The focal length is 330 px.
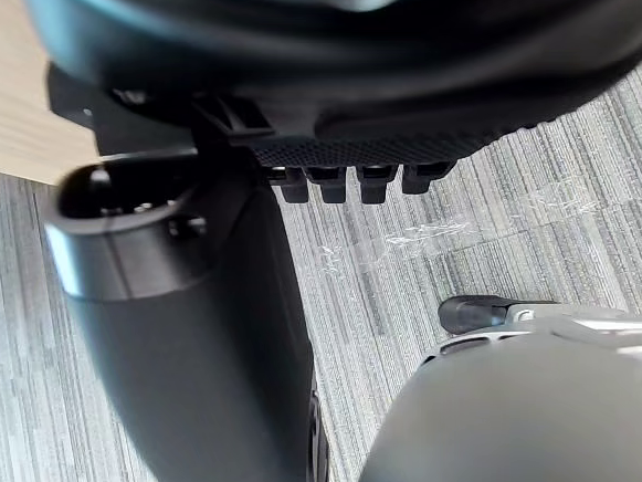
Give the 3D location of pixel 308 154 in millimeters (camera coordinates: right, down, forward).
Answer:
(-2, -18, 69)

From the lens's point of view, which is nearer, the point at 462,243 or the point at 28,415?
the point at 462,243

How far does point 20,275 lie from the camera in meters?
0.987

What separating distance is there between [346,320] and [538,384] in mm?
504

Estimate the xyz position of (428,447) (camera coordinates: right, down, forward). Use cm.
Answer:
(3.6, 6.8, 10.8)

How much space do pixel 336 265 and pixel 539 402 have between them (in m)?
0.525

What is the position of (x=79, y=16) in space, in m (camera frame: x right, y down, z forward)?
(-0.028, -0.026, 0.040)

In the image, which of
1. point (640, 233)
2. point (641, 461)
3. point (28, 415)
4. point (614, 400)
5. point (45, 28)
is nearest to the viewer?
point (45, 28)

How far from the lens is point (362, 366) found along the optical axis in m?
0.624

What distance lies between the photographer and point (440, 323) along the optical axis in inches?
22.57

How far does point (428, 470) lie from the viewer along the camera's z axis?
0.098 m

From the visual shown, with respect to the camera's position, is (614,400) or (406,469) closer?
(406,469)

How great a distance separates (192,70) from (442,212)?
587mm

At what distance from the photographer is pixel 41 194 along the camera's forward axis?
97.5cm

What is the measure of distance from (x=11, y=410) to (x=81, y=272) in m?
1.328

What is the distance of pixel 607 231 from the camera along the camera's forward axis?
0.487 metres

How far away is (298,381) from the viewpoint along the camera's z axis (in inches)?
2.72

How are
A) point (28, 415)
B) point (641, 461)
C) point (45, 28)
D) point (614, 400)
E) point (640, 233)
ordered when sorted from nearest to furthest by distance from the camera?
point (45, 28) → point (641, 461) → point (614, 400) → point (640, 233) → point (28, 415)

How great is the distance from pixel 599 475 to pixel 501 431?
0.037 m

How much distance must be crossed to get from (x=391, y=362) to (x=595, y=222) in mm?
403

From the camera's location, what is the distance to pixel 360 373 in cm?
62.5

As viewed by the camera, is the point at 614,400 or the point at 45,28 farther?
the point at 614,400

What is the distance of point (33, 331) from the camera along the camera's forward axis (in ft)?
3.109
